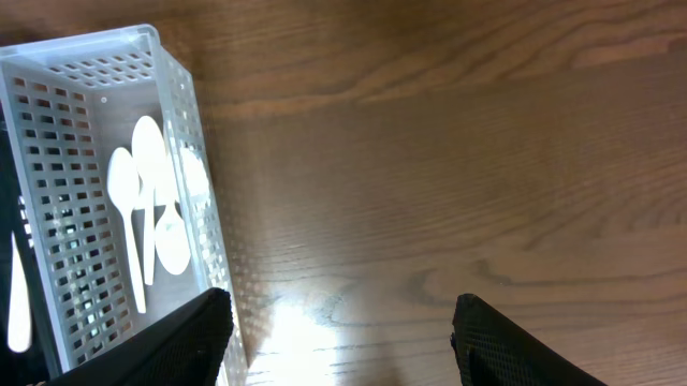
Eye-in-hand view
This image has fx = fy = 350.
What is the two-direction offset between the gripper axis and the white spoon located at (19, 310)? Shift 0.315 m left and 0.175 m down.
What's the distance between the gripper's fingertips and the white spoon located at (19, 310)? I'd put it at 0.405 m.
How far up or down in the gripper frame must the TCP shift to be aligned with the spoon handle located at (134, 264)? It's 0.141 m down.
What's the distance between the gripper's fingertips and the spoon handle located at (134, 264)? I'd put it at 0.331 m.
